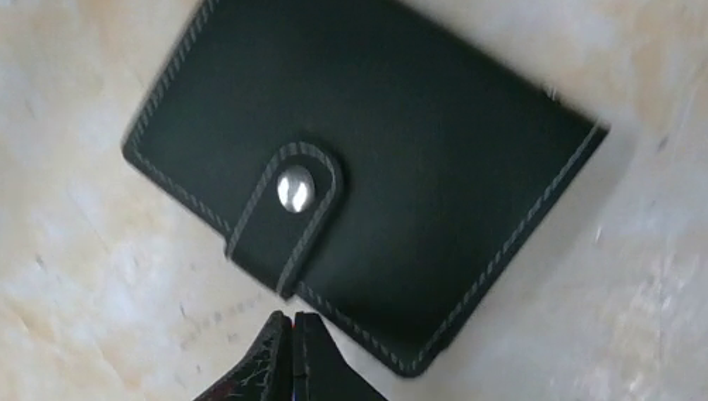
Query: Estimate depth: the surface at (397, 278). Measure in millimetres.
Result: 151 millimetres.
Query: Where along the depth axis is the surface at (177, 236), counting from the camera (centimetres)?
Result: 18.5 centimetres.
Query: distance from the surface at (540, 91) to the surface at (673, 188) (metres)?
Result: 0.041 metres.
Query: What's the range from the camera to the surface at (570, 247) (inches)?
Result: 6.3 inches.
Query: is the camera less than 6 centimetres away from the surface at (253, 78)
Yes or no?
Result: No.
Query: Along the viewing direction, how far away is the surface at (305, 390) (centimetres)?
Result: 9.2 centimetres.
